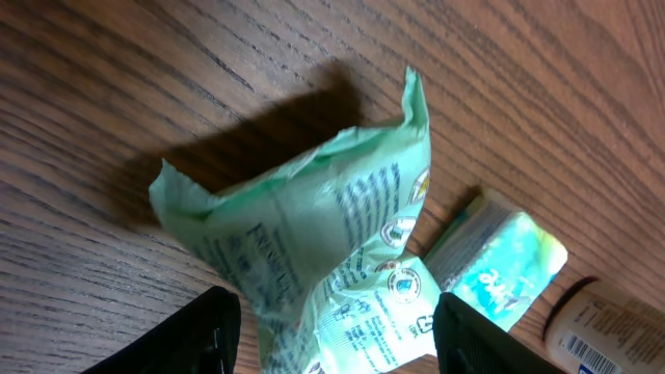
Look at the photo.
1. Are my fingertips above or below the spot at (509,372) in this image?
In the image, the fingertips are above the spot at (509,372).
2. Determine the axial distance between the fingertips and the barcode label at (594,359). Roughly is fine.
7 cm forward.
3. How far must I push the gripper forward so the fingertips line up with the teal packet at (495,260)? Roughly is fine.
I'd say 4 cm.
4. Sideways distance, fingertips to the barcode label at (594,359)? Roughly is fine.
About 17 cm right, I think.
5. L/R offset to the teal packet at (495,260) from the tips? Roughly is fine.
It comes to 7 cm right.
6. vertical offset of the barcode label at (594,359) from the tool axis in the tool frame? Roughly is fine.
Move 12 cm down.
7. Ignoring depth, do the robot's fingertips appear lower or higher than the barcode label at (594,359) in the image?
The robot's fingertips are higher in the image.
